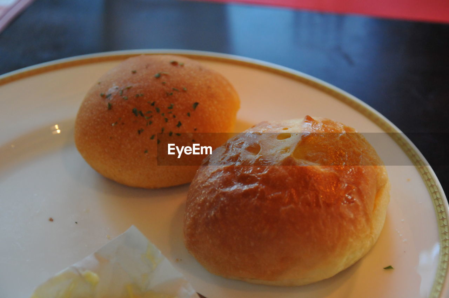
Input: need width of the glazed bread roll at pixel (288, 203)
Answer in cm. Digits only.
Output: 7.5
